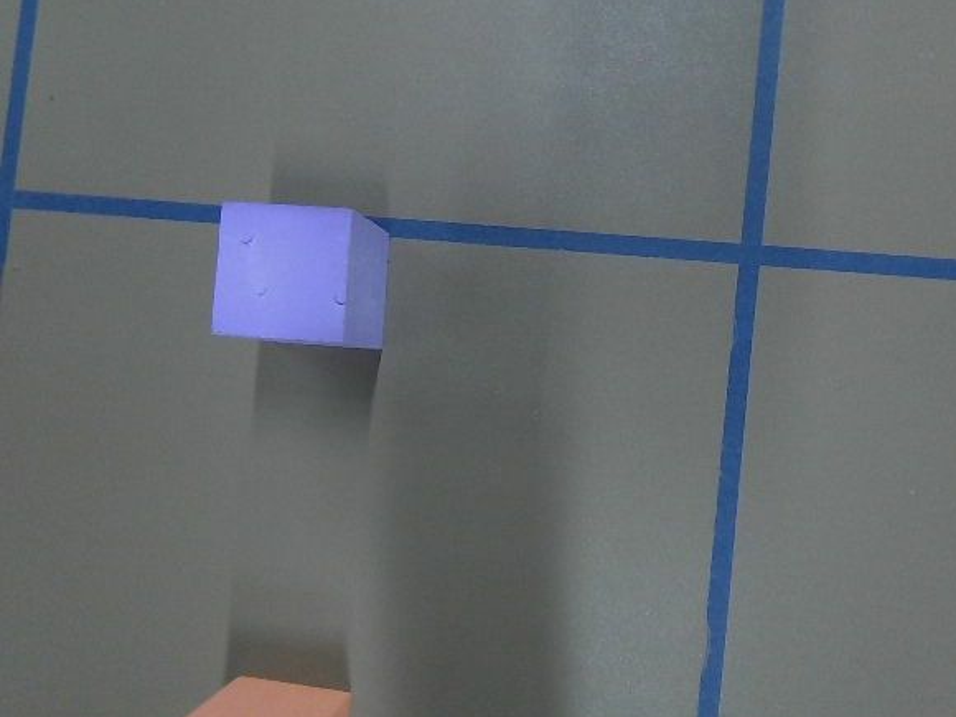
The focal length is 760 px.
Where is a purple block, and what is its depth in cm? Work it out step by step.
Location: (302, 272)
Endpoints: (218, 267), (385, 281)
Span in pixels = sqrt((385 - 218)^2 + (281 - 267)^2) = 168 px
Physical span: about 8.0 cm
Distance = focal length * physical span / span in pixels = 760 * 8.0 / 168 = 36.2 cm
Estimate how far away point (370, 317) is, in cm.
37.3
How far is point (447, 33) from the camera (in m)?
0.398
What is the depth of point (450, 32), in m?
0.398
